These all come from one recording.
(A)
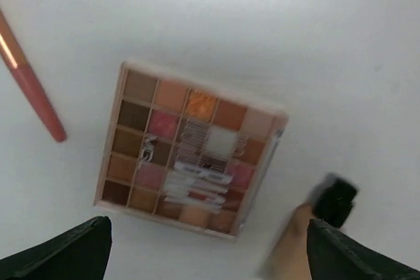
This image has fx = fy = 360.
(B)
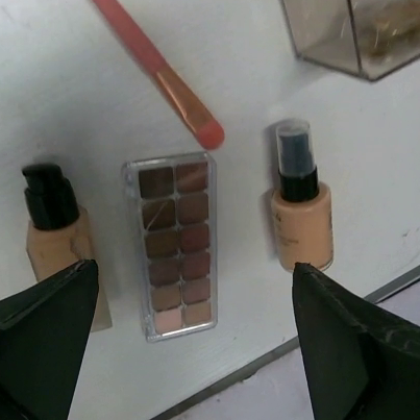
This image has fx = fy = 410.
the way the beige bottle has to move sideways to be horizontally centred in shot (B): left.
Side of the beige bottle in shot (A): right.
